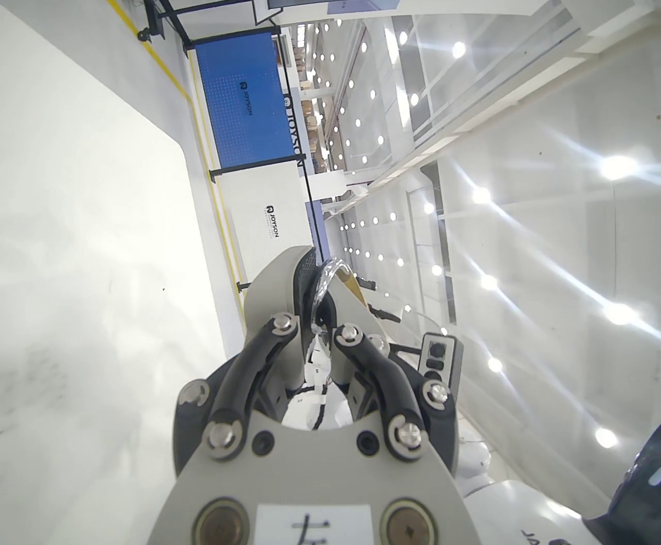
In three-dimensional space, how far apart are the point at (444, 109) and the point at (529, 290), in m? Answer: 5.78 metres
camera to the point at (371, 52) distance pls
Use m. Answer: 9.14 metres
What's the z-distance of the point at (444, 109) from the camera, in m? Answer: 7.16 metres
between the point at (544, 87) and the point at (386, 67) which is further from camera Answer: The point at (386, 67)
